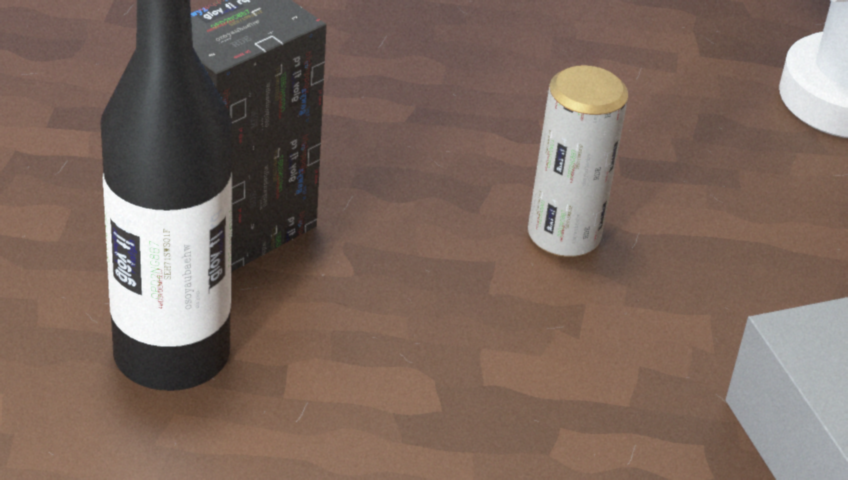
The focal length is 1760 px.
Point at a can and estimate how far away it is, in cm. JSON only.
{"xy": [577, 160], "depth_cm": 118.4}
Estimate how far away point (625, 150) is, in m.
1.346
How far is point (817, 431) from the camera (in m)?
1.040
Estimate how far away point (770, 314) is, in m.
1.102
